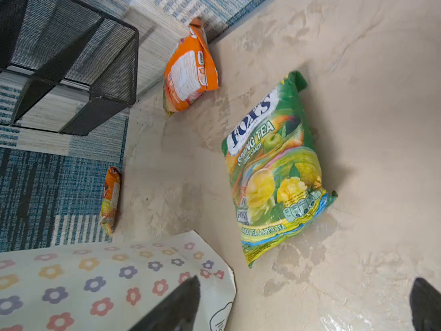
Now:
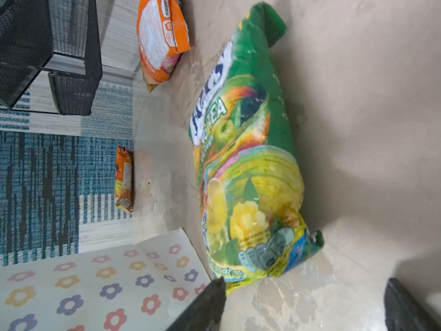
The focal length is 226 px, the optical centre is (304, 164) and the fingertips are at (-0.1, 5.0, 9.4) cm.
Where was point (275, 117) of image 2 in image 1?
[306, 132]
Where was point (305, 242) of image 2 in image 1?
[326, 196]
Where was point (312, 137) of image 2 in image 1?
[322, 147]
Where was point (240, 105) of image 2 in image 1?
[285, 125]
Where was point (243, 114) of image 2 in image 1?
[287, 130]
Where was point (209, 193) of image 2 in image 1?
[253, 181]
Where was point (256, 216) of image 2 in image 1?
[298, 184]
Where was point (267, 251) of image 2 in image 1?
[305, 203]
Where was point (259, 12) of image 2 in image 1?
[293, 75]
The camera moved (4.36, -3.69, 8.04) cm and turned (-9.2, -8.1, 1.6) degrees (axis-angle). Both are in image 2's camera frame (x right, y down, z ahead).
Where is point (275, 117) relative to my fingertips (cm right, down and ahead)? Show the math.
Match in image 1: (306, 132)
Lens distortion: small
Without the rotation = (306, 132) rotated by (9.2, 8.1, -1.6) degrees = (337, 93)
Parallax in x = 337 - 275 = 62 px
Pixels from centre = 337 - 304 = 33 px
Depth = (focal length · move right - pixels from centre · move ahead) / parallax = (226 · 4.36 - 33 · 8.04) / 62 = (985.36 - 265.32) / 62 = 720.04 / 62 = 11.6 cm
Right of the camera = (x - centre x) · depth / focal length = (275 - 304) · 11.6 / 226 = -1.5 cm
Down from the camera = (y - centre y) · depth / focal length = (117 - 164) · 11.6 / 226 = -2.4 cm
Offset = (right, down, depth) - fingertips = (-1.5, -2.4, 11.6) - (-0.1, 5.0, 9.4) = (-1.4, -7.4, 2.2) cm
Would the fingertips close on that exact spot? no
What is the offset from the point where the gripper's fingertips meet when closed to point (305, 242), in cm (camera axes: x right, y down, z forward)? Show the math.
Match in image 1: (326, 196)
Lens distortion: small
Without the rotation = (326, 196) rotated by (9.2, 8.1, -1.6) degrees = (359, 159)
Parallax in y = 159 - 242 = -83 px
Pixels from centre = 159 - 164 = -5 px
Depth = (focal length · move down - pixels from centre · move ahead) / parallax = (226 · (-3.69) - (-5) · 8.04) / (-83) = (-833.94 - (-40.2)) / (-83) = -793.74 / (-83) = 9.6 cm
Right of the camera ≈ 0.0 cm
Down from the camera ≈ 3.1 cm
Offset = (right, down, depth) - fingertips = (0.0, 3.1, 9.6) - (-0.1, 5.0, 9.4) = (0.1, -1.9, 0.2) cm
Would the fingertips close on that exact spot? maybe
